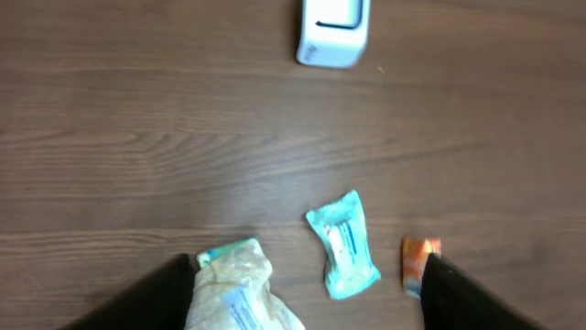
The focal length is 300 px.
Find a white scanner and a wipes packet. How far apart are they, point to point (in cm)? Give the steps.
White scanner: pixel (334, 24), depth ≈ 39.4 cm
Wipes packet: pixel (336, 220), depth ≈ 39.0 cm
Gap in the image plane ≈ 25.9 cm
Depth gap = 39.4 - 39.0 = 0.4 cm
Straight-line distance = sqrt(gap in the image plane^2 + depth gap^2) = sqrt(25.9^2 + 0.4^2) = 25.9 cm
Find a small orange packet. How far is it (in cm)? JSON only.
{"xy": [417, 247], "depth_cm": 40.1}
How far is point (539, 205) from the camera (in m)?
0.49
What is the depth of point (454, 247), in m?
0.45
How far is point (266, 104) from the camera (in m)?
0.42
